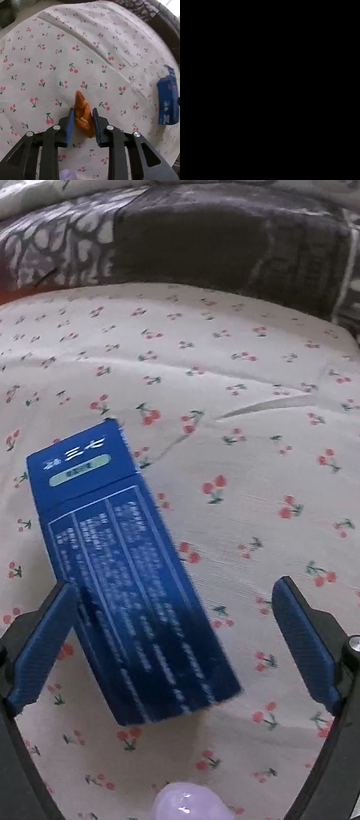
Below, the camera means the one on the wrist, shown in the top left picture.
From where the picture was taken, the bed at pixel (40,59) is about 12 cm away.
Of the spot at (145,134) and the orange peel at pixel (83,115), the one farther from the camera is the spot at (145,134).
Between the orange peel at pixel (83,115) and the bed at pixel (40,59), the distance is 11 cm.
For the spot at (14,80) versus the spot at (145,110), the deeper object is the spot at (145,110).
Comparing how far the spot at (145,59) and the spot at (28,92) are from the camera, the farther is the spot at (145,59).
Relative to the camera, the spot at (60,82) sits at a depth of 12 cm.
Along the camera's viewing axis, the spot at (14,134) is 9 cm out.
